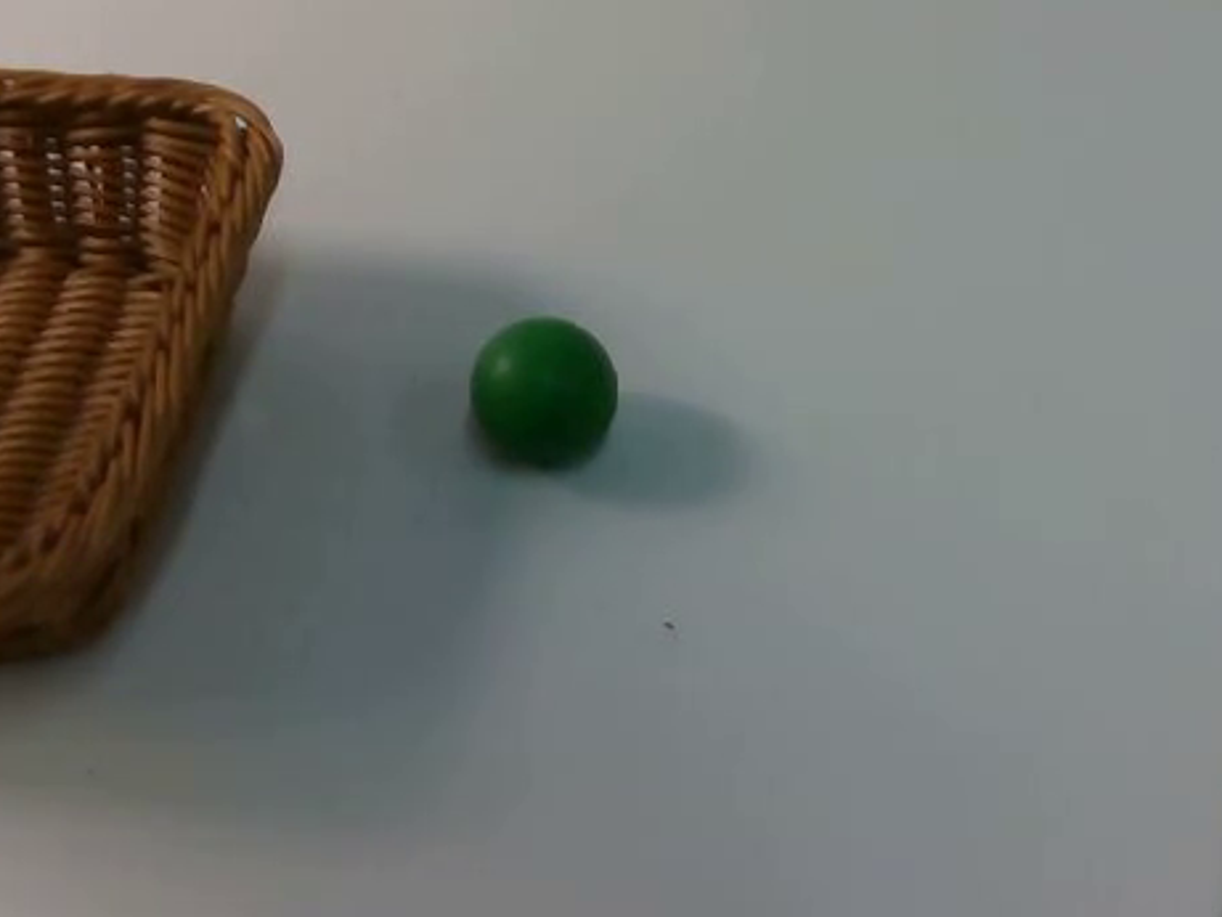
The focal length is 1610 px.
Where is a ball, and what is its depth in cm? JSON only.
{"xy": [542, 390], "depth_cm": 46.5}
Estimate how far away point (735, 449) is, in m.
0.49
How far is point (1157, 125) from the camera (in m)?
0.60
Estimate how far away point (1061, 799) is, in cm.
41.1
